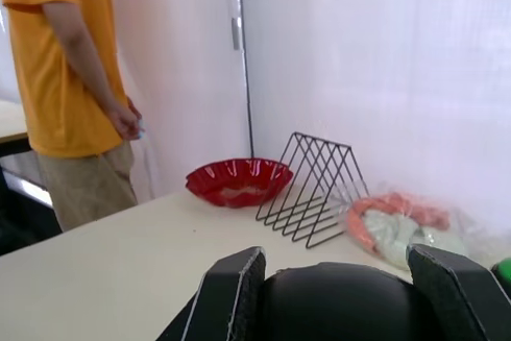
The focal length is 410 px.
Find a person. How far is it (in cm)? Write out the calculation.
Location: (72, 80)
Endpoints: (24, 111), (123, 87)
Size in pixels = √((123 − 24)² + (111 − 87)²) = 102 px
Real size ≈ 26.4 cm
Depth = focal length × real size / size in pixels = 410 × 26.4 / 102 = 106.1 cm
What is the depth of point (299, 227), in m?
0.765
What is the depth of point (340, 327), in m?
0.072
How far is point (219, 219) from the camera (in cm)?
81.5
